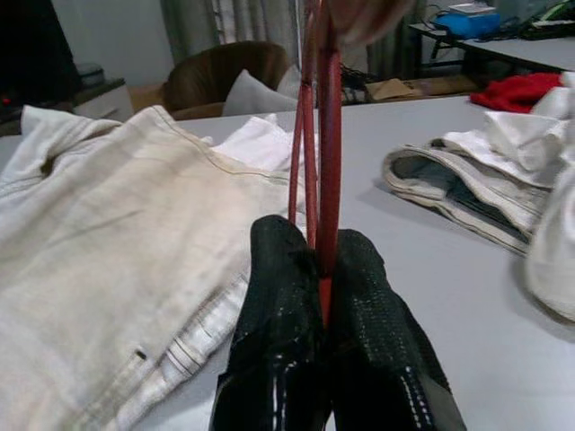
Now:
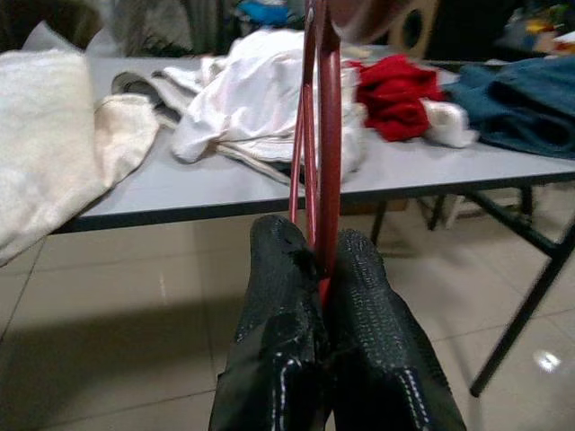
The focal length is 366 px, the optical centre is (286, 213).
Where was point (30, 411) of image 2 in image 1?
out of view
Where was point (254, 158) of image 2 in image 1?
out of view
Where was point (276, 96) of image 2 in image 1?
out of view
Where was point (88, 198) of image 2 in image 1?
out of view
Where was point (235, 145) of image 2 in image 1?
out of view
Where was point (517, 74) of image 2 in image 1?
out of view
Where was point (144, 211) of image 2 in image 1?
out of view
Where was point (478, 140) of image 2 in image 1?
out of view
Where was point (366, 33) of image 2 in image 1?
on the gripper
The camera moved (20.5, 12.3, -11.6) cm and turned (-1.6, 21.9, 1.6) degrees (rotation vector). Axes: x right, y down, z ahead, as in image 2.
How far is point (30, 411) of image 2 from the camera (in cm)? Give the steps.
In image 1: out of view, so can't triangulate
Depth ≈ 84.3 cm
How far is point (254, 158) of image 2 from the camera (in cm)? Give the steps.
In image 1: out of view, so can't triangulate
Depth ≈ 42.8 cm
